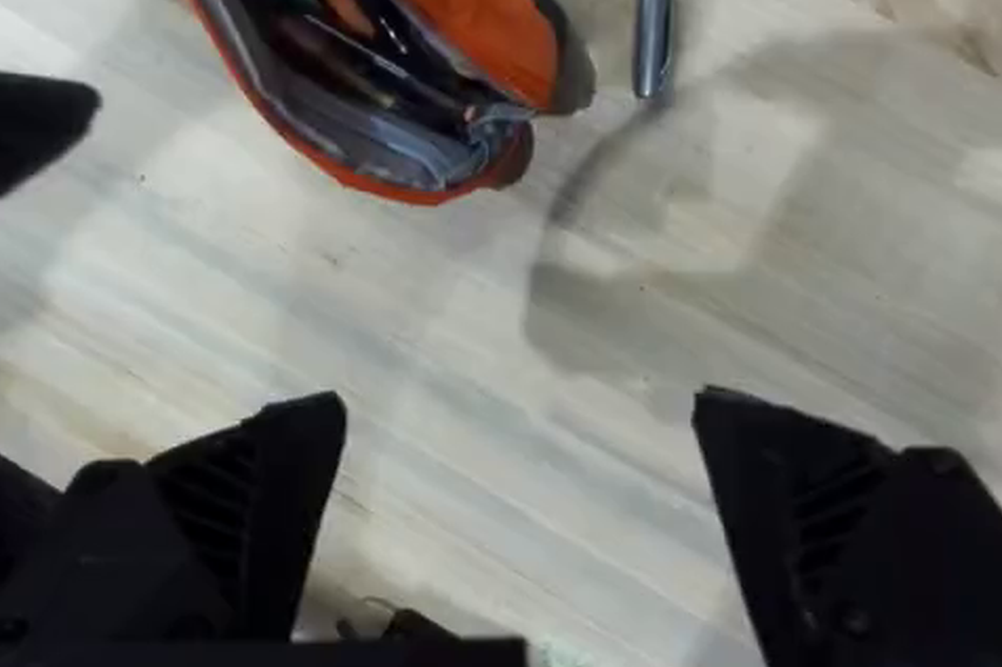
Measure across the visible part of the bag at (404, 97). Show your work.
Actual size ~ 14.3 cm
Edges: (249, 97), (590, 97)
Size in pixels = 590 - 249 = 341 px
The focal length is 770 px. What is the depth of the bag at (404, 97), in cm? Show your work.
Distance = focal length * actual size / size in pixels = 770 * 14.3 / 341 = 32.3 cm
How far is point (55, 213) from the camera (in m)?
0.426
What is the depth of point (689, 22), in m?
0.316
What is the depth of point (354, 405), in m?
0.418
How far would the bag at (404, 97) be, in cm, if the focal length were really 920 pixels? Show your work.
Distance = focal length * actual size / size in pixels = 920 * 14.3 / 341 = 38.6 cm
